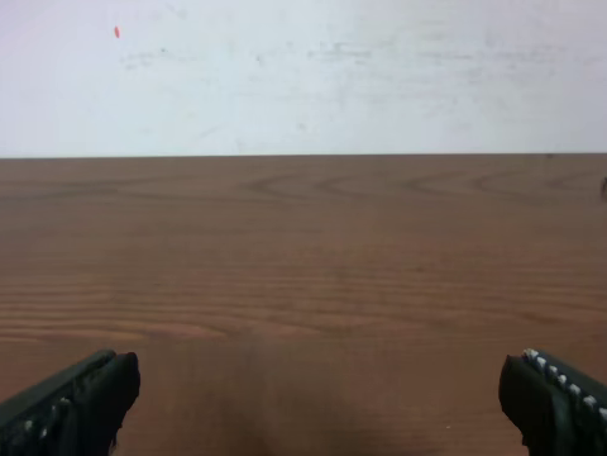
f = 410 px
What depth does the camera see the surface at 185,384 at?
approximately 0.282 metres
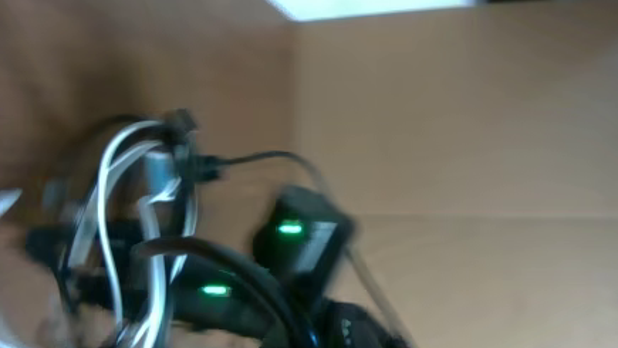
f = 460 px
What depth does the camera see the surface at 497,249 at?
approximately 0.883 metres
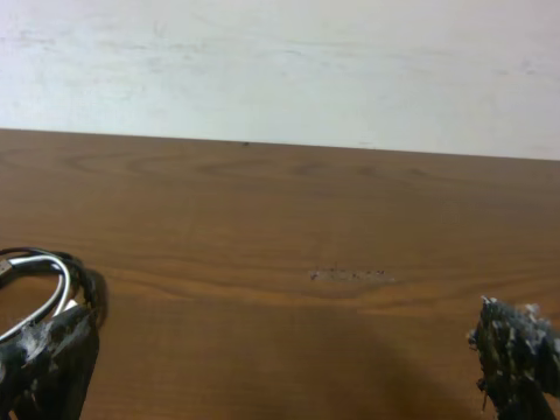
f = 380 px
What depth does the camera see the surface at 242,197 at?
approximately 0.471 metres
